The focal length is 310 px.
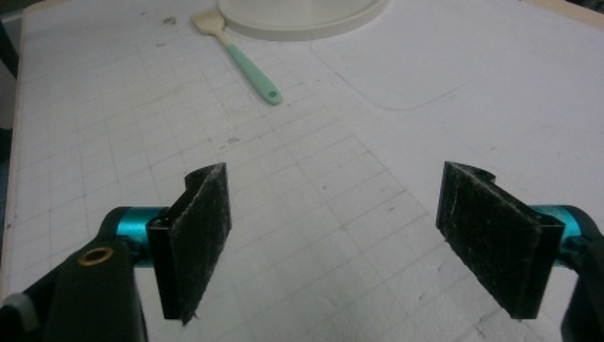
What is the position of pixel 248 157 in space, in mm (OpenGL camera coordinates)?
(-39, 10, -227)

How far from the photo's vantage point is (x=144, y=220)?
75 mm

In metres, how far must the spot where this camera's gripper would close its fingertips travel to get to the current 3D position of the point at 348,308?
0.08

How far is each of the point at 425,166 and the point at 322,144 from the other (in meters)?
0.07

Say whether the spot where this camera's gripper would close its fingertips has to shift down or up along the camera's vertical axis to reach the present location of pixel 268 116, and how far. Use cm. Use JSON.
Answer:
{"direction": "up", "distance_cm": 5.3}

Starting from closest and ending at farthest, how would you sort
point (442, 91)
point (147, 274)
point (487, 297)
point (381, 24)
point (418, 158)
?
point (487, 297), point (147, 274), point (418, 158), point (442, 91), point (381, 24)

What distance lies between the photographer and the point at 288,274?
17.1 centimetres

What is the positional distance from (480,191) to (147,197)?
203mm

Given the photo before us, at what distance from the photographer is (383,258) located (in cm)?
17.1

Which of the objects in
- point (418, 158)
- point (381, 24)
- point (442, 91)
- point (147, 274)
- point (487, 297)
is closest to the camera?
point (487, 297)

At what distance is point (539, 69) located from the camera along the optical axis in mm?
256

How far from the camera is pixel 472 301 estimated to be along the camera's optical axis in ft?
0.50

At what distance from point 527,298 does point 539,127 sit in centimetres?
19.9

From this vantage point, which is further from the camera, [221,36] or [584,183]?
[221,36]

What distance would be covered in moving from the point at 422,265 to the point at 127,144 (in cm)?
23.3

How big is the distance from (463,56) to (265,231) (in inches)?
9.29

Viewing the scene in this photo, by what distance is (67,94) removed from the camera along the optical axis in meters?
0.30

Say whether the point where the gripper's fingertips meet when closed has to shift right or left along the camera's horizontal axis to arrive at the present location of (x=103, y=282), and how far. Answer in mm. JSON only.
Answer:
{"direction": "left", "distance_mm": 45}

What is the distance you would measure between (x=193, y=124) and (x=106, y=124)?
81 millimetres

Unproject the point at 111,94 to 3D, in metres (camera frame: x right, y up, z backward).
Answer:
(-0.181, 0.073, -0.292)

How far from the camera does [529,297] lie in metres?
0.07

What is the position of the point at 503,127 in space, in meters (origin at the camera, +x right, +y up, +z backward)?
(0.145, 0.031, -0.221)

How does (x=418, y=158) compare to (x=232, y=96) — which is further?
(x=232, y=96)

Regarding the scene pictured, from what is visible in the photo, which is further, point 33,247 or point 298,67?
point 298,67

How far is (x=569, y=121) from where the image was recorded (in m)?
0.22

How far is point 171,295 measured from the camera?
7.0cm

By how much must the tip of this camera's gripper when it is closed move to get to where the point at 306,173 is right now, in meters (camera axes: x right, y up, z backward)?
(-0.005, 0.007, -0.100)
